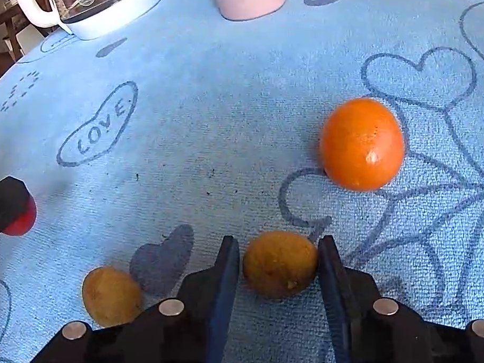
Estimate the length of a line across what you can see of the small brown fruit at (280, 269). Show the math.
Real size ≈ 2.6 cm
Edges: (280, 229), (280, 299)
Apparent size = 299 − 229 = 70 px
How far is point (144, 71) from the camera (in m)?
0.242
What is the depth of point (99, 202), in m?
0.168
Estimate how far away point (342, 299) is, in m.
0.082
